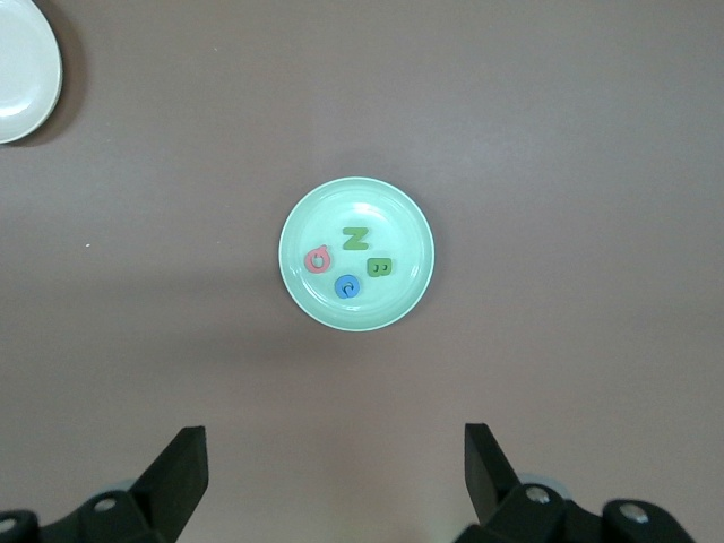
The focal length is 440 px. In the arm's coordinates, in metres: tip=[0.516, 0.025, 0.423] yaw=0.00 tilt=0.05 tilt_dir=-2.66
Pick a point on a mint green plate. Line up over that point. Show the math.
Mint green plate: pixel (355, 243)
Going straight down, the gripper lands at: (368, 273)
Gap right in the image ≈ -0.016 m
Gap up in the image ≈ 0.040 m
Image right, in the arm's axes = (cos(yaw), sin(yaw)) = (cos(0.00), sin(0.00)) = (1.000, 0.000)
Image up, in the arm's axes = (-sin(yaw), cos(yaw)) = (0.000, 1.000)
Move = gap right × image right + gap up × image up = -0.016 × (1.000, 0.000) + 0.040 × (0.000, 1.000) = (-0.016, 0.040) m
New position = tip + move = (0.516, 0.025) + (-0.016, 0.040) = (0.500, 0.065) m
Length of the move = √((-0.016)² + 0.040²) = 0.043 m
Lined up before moving (within 0.02 m)? 0.043 ≥ 0.02, so no
